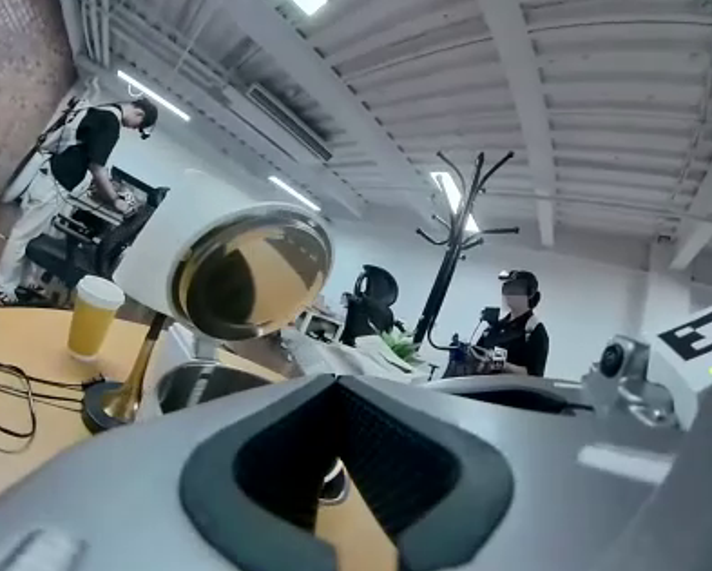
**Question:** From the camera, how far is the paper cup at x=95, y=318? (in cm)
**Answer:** approx. 35.4 cm

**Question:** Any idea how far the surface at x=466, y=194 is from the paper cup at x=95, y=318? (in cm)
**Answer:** approx. 109.7 cm

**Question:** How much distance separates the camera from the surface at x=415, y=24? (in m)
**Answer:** approx. 1.407 m

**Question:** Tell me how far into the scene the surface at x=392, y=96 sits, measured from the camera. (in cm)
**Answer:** approx. 226.4 cm

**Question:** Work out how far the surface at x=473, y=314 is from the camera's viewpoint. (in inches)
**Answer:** approx. 143.1 in

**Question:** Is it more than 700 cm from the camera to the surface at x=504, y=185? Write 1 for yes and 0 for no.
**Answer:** 0

